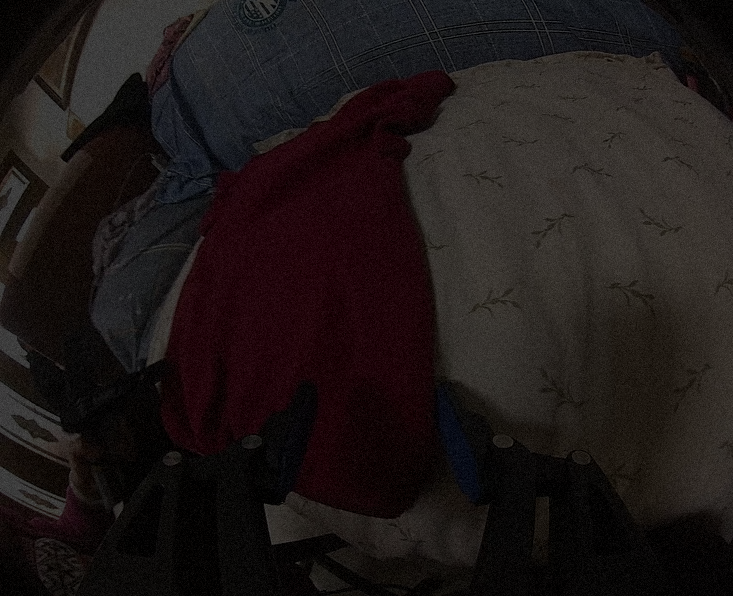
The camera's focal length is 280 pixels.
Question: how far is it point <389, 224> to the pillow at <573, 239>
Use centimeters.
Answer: 9.8 centimetres

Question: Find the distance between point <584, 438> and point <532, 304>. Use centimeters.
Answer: 5.9 centimetres

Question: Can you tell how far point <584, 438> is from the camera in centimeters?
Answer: 7.5 centimetres

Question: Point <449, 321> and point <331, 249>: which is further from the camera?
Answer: point <331, 249>

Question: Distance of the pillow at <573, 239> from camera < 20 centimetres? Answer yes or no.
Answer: yes

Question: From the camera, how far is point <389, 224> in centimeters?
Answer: 15.4 centimetres

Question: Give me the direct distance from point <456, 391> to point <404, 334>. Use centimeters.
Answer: 3.4 centimetres

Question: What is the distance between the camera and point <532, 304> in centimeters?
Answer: 10.1 centimetres

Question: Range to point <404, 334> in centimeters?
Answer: 12.6 centimetres

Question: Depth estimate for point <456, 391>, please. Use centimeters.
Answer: 11.2 centimetres

